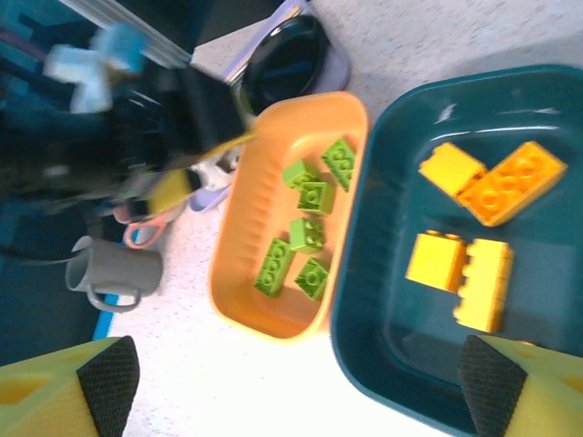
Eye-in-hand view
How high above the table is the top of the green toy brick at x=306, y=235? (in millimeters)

37

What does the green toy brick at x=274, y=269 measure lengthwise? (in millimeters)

65

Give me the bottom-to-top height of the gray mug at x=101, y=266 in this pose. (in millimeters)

112

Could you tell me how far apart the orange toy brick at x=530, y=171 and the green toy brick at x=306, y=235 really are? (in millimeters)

198

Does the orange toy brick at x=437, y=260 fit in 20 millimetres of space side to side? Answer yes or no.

no

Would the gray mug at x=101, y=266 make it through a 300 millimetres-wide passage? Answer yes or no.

yes

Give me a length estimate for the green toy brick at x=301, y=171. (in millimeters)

39

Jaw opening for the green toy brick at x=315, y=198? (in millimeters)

38

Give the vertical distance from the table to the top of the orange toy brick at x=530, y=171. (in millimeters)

26

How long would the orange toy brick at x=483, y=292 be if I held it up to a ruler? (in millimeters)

63

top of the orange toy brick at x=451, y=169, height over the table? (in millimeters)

35

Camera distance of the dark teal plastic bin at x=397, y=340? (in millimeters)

308

